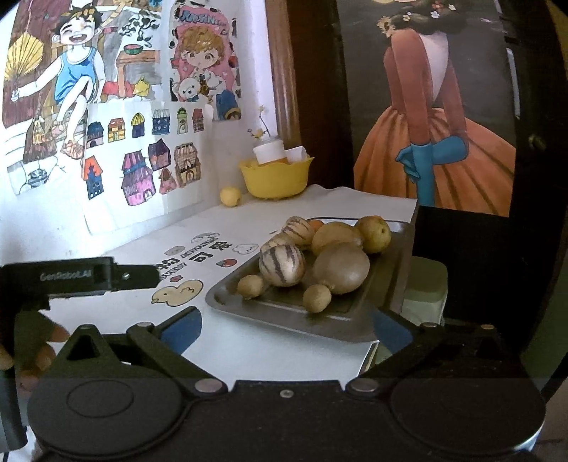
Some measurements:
The real-world distance between the point at column 228, row 179 and the point at column 260, row 59 is approximately 17.0 inches.
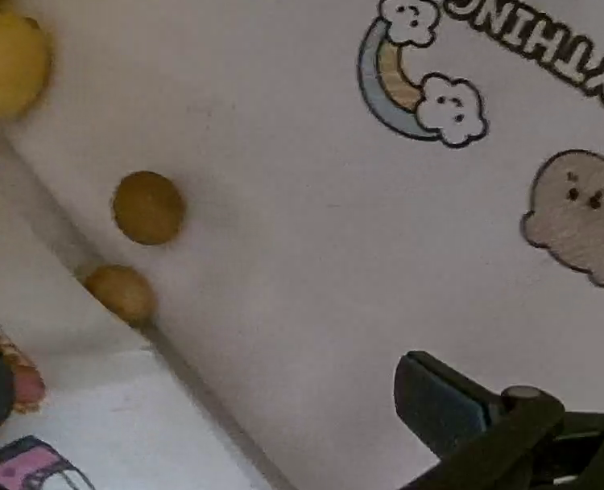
The real-world distance between the point at column 19, row 233 and the point at column 213, row 207 is approximately 3.5 inches.
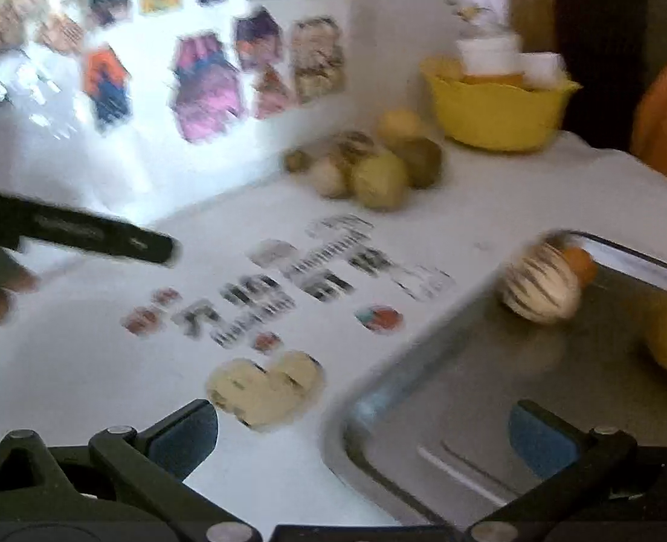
The real-world distance between the point at column 414, row 454 and the point at column 177, row 239 is approximately 12.4 inches.
